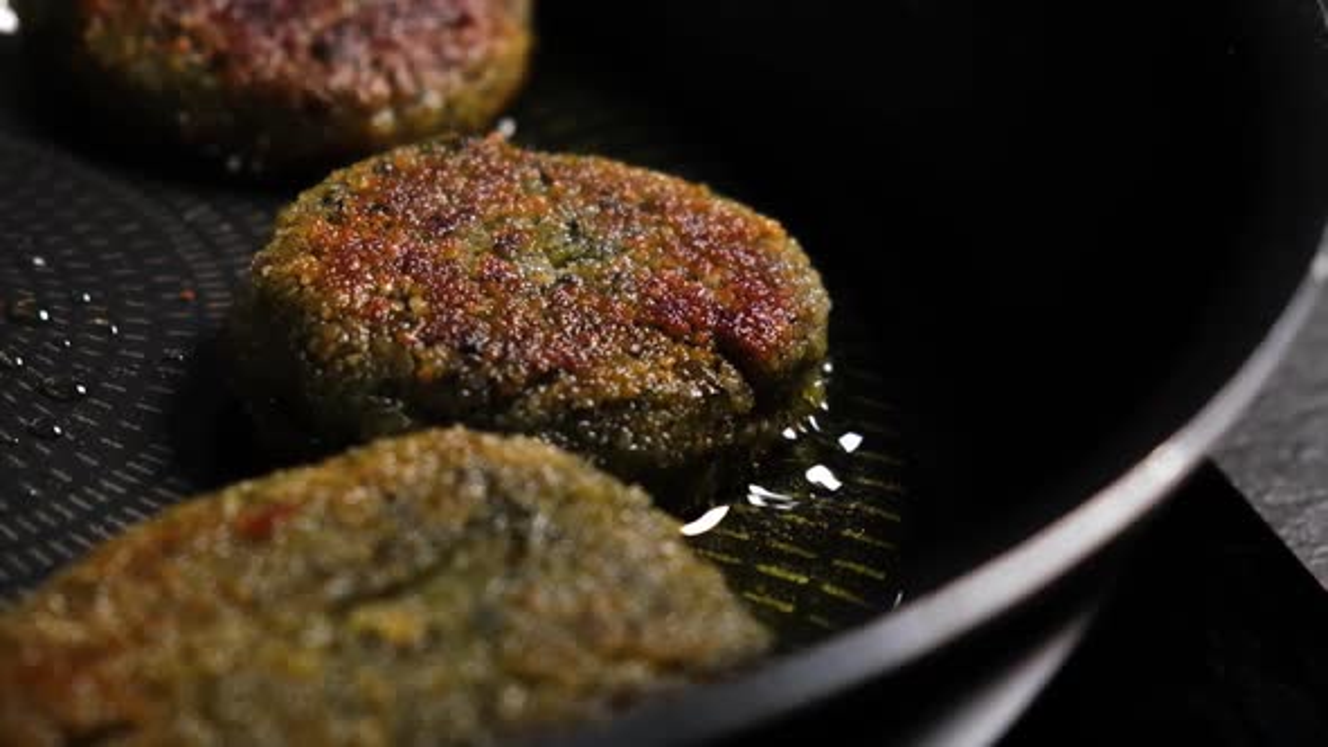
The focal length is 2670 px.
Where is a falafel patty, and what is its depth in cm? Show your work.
Pixel: (530, 307)
Edge pixels: (241, 293), (822, 329)
Span in the image = sqrt((822 - 241)^2 + (329 - 293)^2) = 582 px
True span ≈ 6.8 cm
Depth = focal length * true span / span in the image = 2670 * 6.8 / 582 = 31.2 cm
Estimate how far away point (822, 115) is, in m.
0.387
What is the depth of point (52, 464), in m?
0.313
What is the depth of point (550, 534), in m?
0.265
